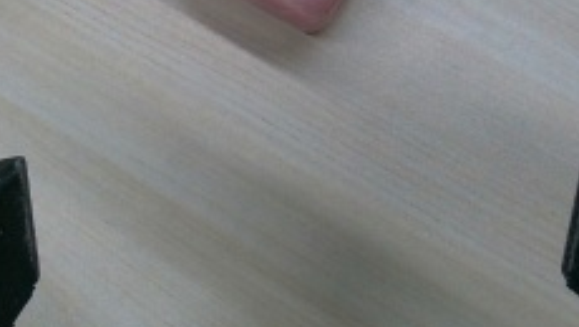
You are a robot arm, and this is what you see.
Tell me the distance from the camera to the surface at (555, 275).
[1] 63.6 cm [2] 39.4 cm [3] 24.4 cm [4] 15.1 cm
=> [4] 15.1 cm
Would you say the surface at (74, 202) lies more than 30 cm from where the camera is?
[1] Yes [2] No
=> [2] No
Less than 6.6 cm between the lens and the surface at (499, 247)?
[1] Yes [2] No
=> [2] No
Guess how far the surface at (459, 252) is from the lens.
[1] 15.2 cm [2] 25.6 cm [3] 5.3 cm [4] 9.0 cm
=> [1] 15.2 cm
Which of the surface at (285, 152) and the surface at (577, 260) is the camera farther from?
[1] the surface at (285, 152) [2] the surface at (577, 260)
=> [1] the surface at (285, 152)
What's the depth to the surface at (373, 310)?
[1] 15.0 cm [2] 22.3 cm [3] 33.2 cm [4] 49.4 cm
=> [1] 15.0 cm
